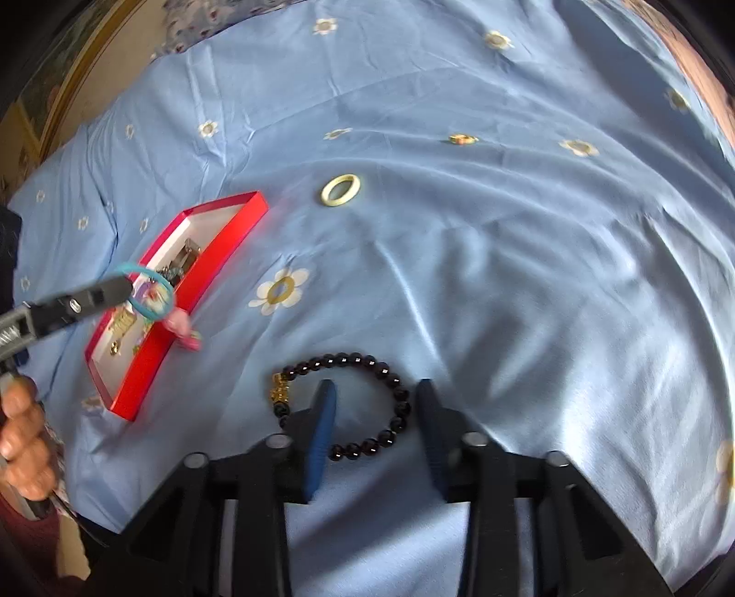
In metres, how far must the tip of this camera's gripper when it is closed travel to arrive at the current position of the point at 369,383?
0.006

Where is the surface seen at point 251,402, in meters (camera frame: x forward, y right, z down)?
(0.142, -0.068, 0.048)

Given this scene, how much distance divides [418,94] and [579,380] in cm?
44.7

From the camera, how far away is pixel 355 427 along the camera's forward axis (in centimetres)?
11.9

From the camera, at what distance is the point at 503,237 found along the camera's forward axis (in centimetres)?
16.0

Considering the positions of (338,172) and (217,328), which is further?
(338,172)

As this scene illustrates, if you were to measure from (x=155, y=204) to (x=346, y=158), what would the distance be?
61.1 cm

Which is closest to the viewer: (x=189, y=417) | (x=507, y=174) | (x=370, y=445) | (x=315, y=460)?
(x=315, y=460)

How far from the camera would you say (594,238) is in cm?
13.5

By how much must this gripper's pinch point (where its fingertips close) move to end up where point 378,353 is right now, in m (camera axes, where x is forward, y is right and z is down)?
(0.011, 0.001, -0.018)

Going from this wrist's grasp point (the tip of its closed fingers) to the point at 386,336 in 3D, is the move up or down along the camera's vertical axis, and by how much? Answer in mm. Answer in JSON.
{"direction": "up", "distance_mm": 25}

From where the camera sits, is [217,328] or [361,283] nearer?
[361,283]

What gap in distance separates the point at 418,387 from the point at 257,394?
9.1 centimetres

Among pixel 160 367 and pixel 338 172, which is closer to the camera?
pixel 160 367

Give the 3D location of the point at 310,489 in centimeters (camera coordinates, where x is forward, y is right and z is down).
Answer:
(6.6, -1.7, 4.8)

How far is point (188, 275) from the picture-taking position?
227 mm

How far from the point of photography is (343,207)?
0.24m

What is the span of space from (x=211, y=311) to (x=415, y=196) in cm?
19.6

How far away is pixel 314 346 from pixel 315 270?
6.9 centimetres

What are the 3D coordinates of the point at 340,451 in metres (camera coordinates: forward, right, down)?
(0.111, -0.014, 0.059)

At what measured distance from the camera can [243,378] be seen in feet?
0.51

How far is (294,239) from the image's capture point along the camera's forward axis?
9.40 inches

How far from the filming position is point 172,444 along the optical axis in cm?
13.6

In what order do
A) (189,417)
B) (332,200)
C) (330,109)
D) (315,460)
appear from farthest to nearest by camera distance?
1. (330,109)
2. (332,200)
3. (189,417)
4. (315,460)

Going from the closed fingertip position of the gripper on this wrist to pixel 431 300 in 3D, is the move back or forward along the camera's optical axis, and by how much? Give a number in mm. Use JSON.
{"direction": "forward", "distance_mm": 20}

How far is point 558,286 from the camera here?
0.12 metres

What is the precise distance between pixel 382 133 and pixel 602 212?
0.905 feet
